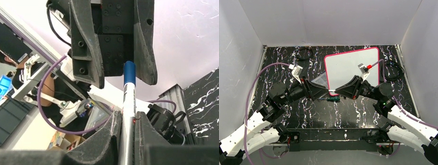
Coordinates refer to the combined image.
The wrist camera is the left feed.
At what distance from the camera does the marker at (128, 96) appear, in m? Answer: The camera is 0.160 m from the marker at (128, 96).
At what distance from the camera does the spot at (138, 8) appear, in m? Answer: The camera is 0.225 m from the spot at (138, 8).
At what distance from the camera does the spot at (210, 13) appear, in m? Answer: The camera is 0.652 m from the spot at (210, 13).
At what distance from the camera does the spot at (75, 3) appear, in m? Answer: The camera is 0.219 m from the spot at (75, 3).
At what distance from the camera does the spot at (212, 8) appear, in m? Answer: The camera is 0.643 m from the spot at (212, 8).
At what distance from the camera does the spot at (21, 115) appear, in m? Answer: The camera is 2.570 m from the spot at (21, 115).
